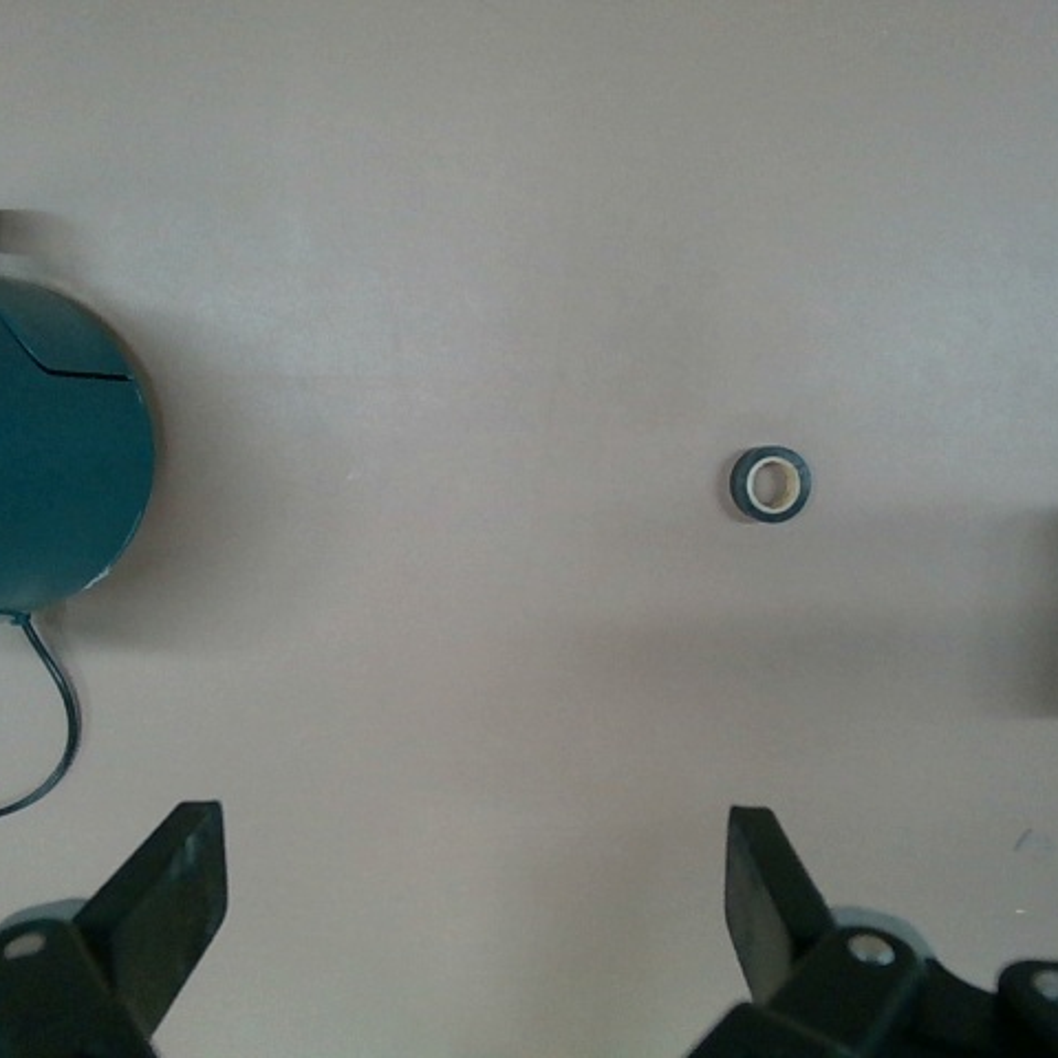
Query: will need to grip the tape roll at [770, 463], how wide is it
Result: 5.8 centimeters
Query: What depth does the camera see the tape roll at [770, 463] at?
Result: 59.9 centimeters
